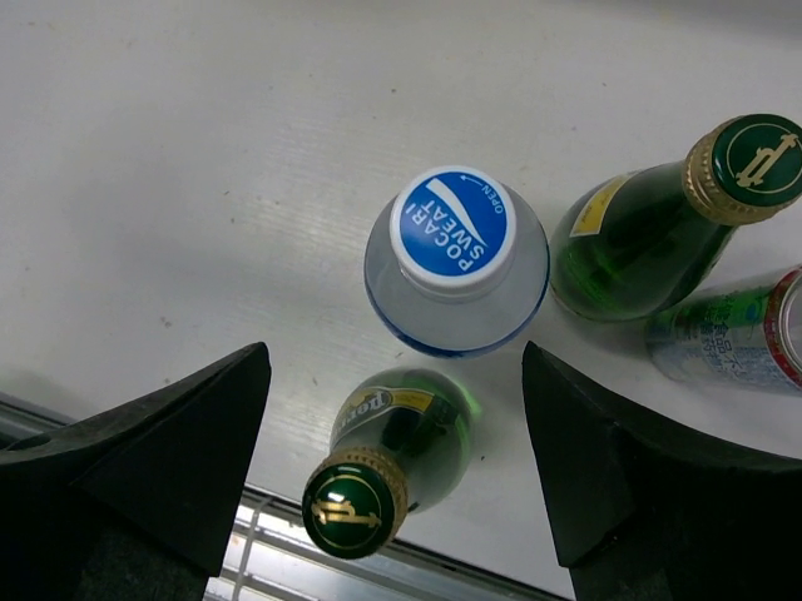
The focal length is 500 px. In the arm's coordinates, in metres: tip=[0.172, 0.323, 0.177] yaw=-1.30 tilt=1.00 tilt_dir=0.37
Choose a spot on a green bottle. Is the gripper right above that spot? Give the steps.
Green bottle: pixel (395, 463)
Spot straight below the gripper: (444, 356)
Error right in the picture ≈ 0.000 m
Error up in the picture ≈ -0.031 m
Picture right, in the arm's axes = (cos(yaw), sin(yaw)) = (cos(-1.30), sin(-1.30)) = (0.267, -0.964)
Picture up, in the arm's axes = (-sin(yaw), cos(yaw)) = (0.964, 0.267)
Move = error right · picture right + error up · picture up = 0.000 · (0.267, -0.964) + (-0.031) · (0.964, 0.267) = (-0.030, -0.008) m
New position = tip + move = (0.172, 0.323) + (-0.030, -0.008) = (0.142, 0.315) m
Length of the move = √((-0.030)² + (-0.008)²) = 0.031 m
Lined up (within 0.02 m)? 0.031 ≥ 0.02, so no
